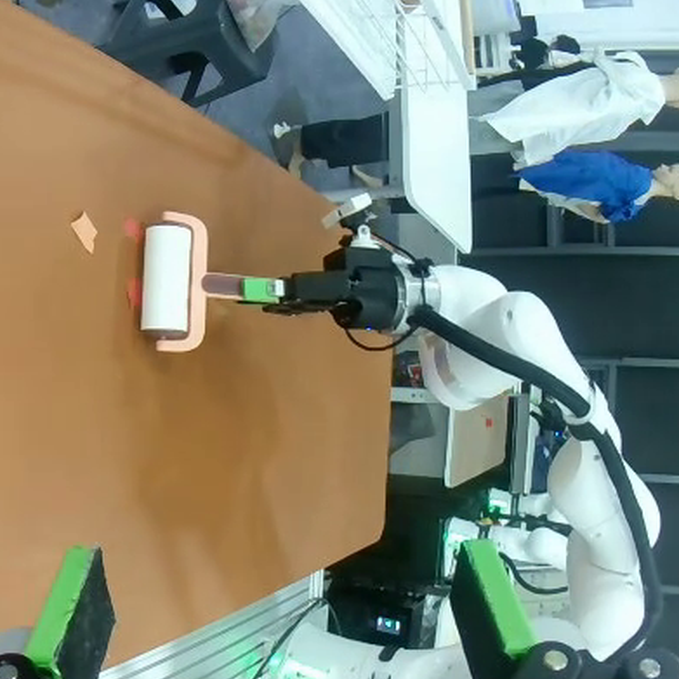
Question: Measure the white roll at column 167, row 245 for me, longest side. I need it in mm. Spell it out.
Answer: One hundred eight millimetres

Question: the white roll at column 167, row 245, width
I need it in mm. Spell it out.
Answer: Forty-five millimetres

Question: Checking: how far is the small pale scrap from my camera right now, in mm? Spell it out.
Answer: Five hundred twenty-three millimetres

